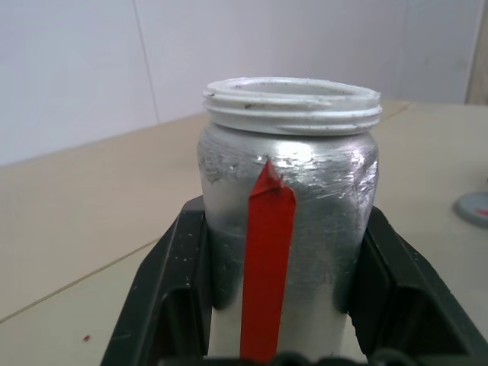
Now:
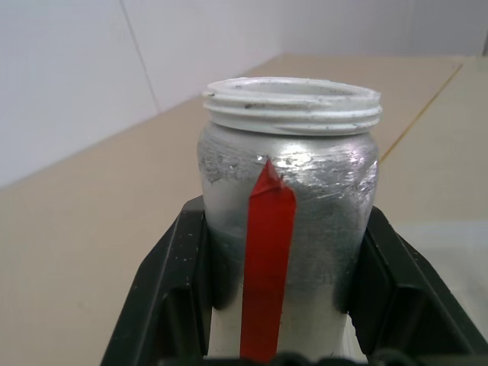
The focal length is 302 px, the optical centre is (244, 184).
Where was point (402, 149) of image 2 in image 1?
hidden
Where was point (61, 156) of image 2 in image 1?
[61, 140]
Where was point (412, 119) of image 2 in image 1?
hidden
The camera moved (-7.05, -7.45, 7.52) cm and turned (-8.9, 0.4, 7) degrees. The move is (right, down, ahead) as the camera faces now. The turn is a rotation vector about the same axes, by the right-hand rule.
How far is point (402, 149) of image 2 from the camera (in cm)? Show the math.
In image 1: hidden, so can't triangulate
Depth ≈ 30.8 cm
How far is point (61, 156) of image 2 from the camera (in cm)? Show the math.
In image 1: (61, 140)
Lens distortion: small
Corrected for the turn = (61, 140) rotated by (8.9, -0.4, -7) degrees = (46, 114)
Parallax in y = 114 − 156 = -42 px
Pixels from centre = 114 − 184 = -70 px
Depth = (focal length × move down − pixels from centre × move ahead) / parallax = (302 × (-7.45) − (-70) × 7.52) / (-42) = (-2249.9 − (-526.4)) / (-42) = -1723.5 / (-42) = 41.0 cm
